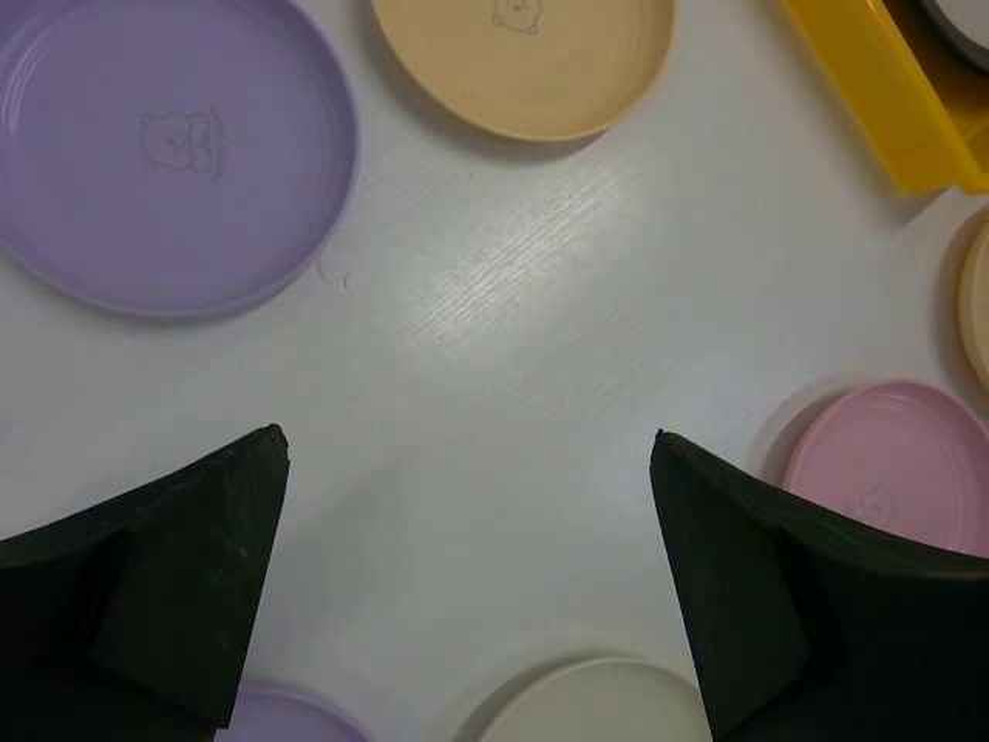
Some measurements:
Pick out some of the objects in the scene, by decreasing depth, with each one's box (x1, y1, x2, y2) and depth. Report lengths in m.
- pink plate: [783, 380, 989, 556], 0.455 m
- yellow plastic bin: [783, 0, 989, 193], 0.403 m
- white plate: [481, 659, 711, 742], 0.390 m
- orange plate: [374, 0, 675, 142], 0.383 m
- purple plate: [0, 0, 359, 318], 0.330 m

